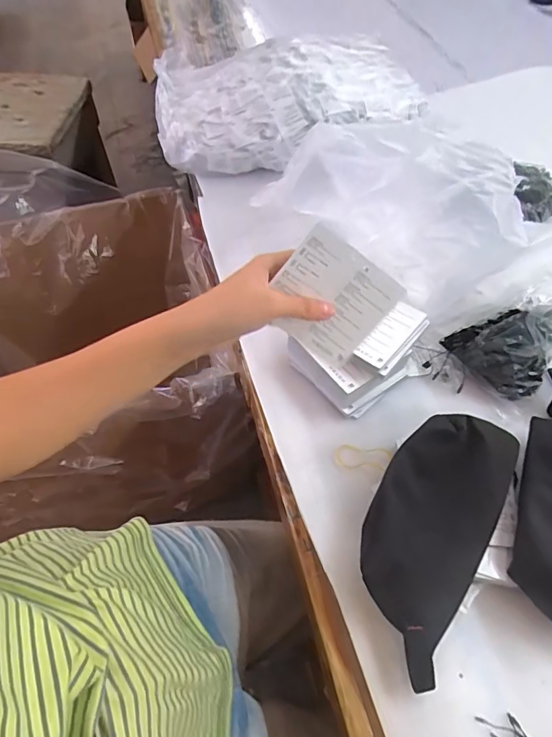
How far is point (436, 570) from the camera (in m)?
0.339
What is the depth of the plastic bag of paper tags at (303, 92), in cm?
71.6
